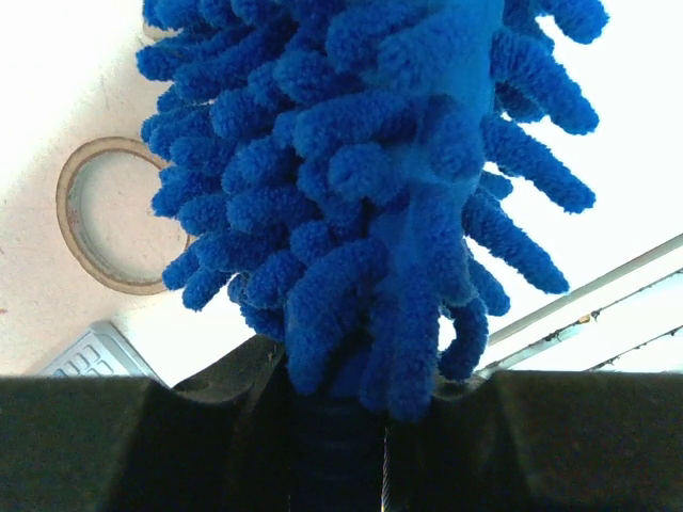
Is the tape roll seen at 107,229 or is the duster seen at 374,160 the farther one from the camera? The tape roll.
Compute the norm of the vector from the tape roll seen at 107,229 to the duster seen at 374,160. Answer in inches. Approx. 9.4 in.
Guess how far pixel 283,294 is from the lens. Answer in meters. Approx. 0.083 m.
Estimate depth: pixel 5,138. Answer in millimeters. Approx. 248 mm.
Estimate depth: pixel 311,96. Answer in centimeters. Approx. 7.3 cm.
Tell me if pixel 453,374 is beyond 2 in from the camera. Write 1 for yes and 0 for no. 1
